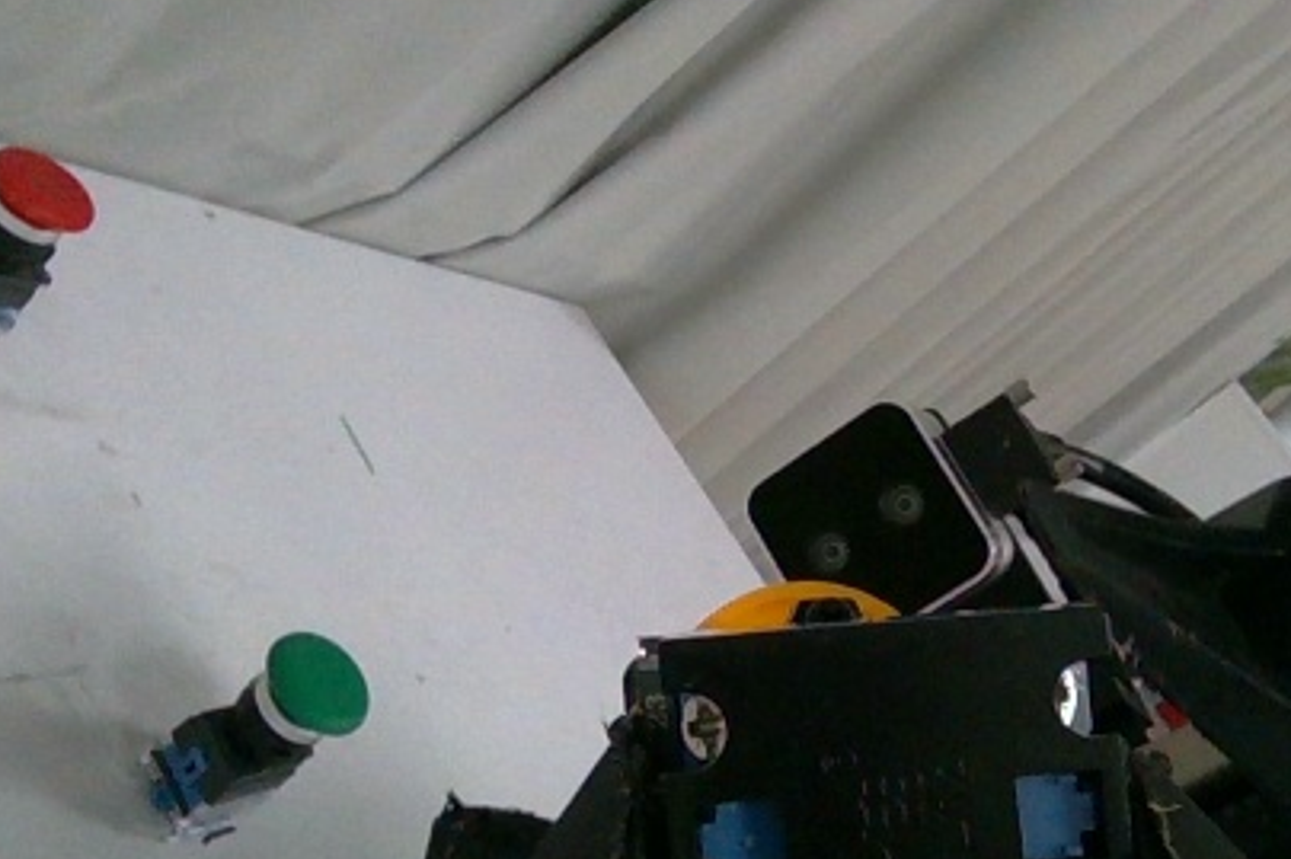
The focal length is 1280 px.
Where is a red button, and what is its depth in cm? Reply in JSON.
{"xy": [33, 186], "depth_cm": 45.0}
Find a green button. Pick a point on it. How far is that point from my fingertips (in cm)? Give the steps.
Where the fingertips would meet: pixel (861, 746), depth ≈ 10.2 cm
Green button: pixel (317, 684), depth ≈ 41.0 cm
Forward = object depth − fingertip depth = 41.0 − 10.2 = 30.8 cm
Right of the fingertips ≈ -14.8 cm
Down from the fingertips ≈ 4.5 cm
Total distance = √(forward² + right² + down²) = √(30.8² + (-14.8)² + 4.5²) = 34.5 cm
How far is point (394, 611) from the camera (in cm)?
59.0
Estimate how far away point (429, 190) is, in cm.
75.2
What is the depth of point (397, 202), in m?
0.75
